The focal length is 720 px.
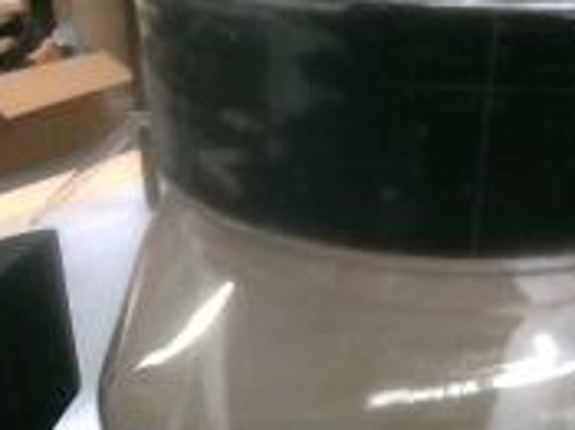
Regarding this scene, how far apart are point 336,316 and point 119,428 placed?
0.023 meters

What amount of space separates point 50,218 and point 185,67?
413mm

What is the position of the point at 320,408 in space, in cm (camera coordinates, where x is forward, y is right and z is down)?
(6.0, 0.3, 1.6)

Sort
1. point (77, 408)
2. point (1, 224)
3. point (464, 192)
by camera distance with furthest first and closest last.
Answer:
point (1, 224) → point (77, 408) → point (464, 192)

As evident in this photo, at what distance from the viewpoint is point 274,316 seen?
0.064m

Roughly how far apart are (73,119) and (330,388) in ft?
7.851

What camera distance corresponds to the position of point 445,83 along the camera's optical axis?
5.0 centimetres

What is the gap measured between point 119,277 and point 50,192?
183 mm

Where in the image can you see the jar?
(441, 280)

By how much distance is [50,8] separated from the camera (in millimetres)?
2663

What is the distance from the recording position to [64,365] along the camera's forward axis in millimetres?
94

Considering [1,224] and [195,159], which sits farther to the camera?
[1,224]

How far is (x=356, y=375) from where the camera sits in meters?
0.060

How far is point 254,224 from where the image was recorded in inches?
2.46

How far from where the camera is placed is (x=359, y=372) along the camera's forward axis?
0.060 metres

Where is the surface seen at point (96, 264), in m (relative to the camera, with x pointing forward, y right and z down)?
(0.397, -0.102, 0.027)

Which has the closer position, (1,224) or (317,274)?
(317,274)

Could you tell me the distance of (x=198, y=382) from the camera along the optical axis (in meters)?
0.064
